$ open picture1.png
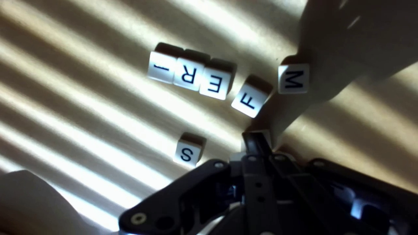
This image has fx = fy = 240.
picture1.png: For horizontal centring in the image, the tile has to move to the left.
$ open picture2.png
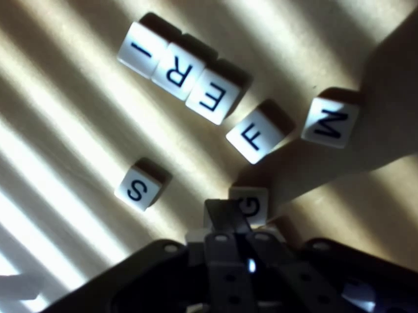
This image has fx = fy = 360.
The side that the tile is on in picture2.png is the left.
